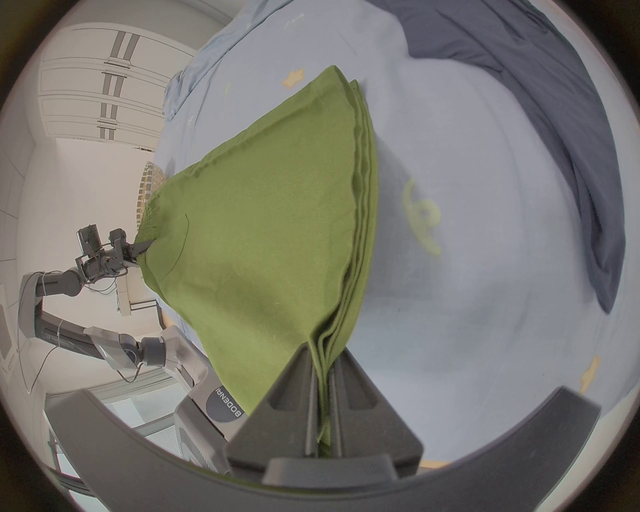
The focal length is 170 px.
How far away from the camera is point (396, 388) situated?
0.108 m

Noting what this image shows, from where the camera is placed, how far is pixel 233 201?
188 mm

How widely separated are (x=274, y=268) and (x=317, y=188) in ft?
0.263

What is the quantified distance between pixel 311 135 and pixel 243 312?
18.8 centimetres

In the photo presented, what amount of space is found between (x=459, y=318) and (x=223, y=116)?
0.429m

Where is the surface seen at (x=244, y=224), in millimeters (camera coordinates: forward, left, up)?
(176, 81, 34)

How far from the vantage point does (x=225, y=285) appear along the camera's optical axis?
197mm

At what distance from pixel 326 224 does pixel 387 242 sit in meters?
0.046

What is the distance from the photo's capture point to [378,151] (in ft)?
0.371

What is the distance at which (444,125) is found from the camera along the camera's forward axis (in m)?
0.086

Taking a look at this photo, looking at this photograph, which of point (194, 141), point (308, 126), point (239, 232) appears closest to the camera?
point (308, 126)

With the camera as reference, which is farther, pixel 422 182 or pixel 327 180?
pixel 327 180

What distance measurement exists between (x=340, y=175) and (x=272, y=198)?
0.226 feet

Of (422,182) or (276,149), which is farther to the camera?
(276,149)

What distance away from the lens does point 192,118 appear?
1.163 feet

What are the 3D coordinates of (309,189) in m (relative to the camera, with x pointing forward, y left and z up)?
(0.133, 0.008, 0.053)

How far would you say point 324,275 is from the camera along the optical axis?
0.415 ft

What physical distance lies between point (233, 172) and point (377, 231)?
18.2 centimetres

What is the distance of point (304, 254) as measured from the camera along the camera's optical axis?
138 millimetres

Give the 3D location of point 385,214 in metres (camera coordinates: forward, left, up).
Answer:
(0.113, -0.045, 0.029)

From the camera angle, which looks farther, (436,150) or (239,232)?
(239,232)

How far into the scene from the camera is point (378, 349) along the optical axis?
0.116 metres

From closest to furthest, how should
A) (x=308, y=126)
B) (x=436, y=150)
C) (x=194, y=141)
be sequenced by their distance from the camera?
(x=436, y=150) → (x=308, y=126) → (x=194, y=141)
